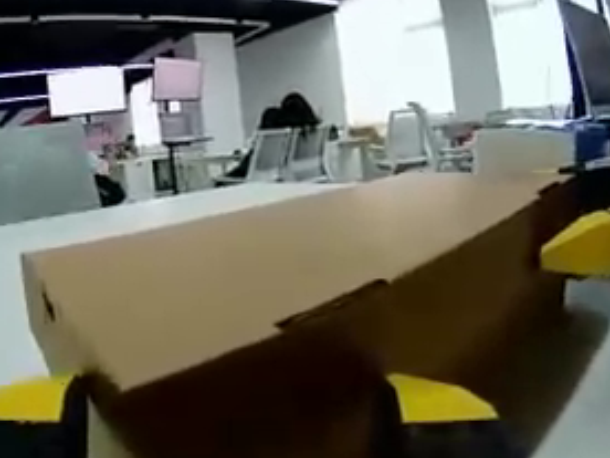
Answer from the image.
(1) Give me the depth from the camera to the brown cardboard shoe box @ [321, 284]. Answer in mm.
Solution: 136
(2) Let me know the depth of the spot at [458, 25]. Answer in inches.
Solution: 183
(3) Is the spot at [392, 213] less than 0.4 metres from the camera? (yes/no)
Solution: yes
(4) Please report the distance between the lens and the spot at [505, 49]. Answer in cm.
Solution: 439
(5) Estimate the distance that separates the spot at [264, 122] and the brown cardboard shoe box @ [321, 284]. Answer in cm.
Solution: 322
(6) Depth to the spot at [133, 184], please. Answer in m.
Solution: 5.11
